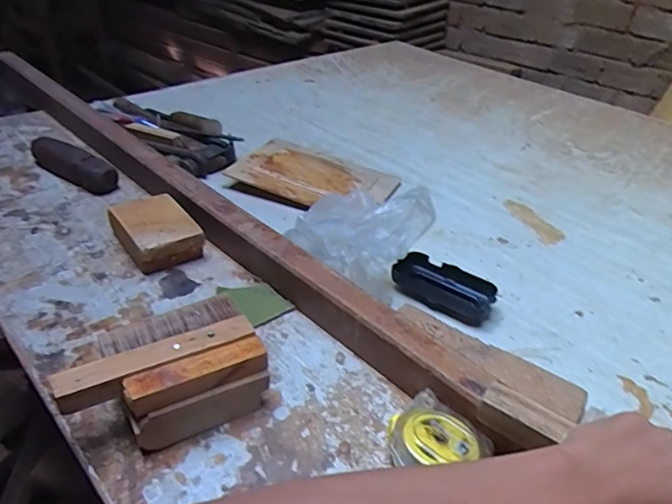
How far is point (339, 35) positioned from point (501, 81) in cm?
105.4

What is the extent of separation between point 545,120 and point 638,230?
40.8 cm

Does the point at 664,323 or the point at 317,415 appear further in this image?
the point at 664,323

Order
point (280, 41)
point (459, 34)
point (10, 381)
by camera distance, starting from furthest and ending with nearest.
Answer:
point (280, 41) > point (459, 34) > point (10, 381)

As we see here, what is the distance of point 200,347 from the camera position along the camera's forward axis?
40.3 centimetres

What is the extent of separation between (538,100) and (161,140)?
31.88 inches

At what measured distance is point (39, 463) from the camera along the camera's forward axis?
3.569 feet

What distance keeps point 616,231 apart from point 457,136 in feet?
1.11

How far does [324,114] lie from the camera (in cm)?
99.0

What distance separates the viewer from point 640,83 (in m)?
1.81

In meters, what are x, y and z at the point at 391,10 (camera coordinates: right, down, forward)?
(0.217, -0.947, 2.011)

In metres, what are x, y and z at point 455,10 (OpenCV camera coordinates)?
(0.492, -0.996, 2.114)

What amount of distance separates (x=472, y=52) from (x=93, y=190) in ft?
6.04

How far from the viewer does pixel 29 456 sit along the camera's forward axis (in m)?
1.09

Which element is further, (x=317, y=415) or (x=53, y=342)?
(x=53, y=342)

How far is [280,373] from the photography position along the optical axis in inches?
18.16

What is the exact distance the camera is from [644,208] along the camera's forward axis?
75.9 centimetres

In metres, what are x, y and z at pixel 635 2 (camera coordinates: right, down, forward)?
(1.016, -0.844, 1.737)

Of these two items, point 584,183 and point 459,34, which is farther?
point 459,34

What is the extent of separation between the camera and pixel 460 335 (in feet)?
1.59

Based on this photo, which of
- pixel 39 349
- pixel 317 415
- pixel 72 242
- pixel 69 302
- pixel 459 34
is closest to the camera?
pixel 317 415

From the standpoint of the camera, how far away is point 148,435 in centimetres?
38.0

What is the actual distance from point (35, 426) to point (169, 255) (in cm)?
81.2
